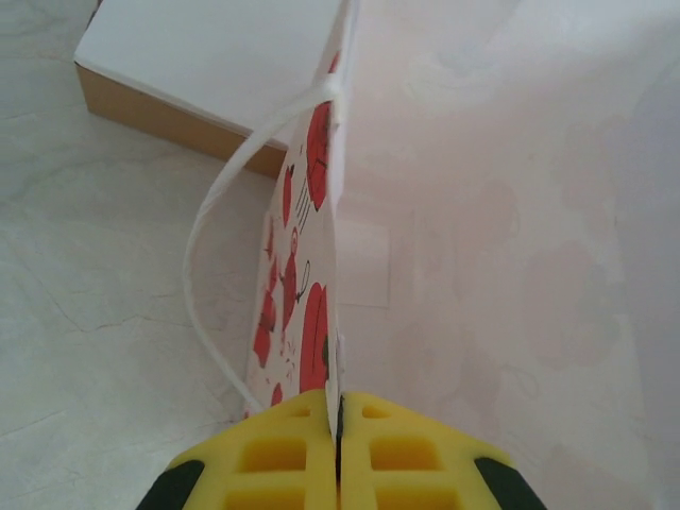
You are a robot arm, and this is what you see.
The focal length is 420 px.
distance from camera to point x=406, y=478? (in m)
Roughly 0.058 metres.
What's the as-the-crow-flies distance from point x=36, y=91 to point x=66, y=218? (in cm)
Looks like 9.6 centimetres.
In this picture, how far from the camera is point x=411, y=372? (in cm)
34.1 centimetres or so.
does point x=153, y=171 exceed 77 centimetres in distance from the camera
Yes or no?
no
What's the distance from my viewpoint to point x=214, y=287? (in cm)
Somewhere near 31.9 centimetres.
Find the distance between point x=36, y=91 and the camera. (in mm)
It's roughly 298 millimetres from the lens.
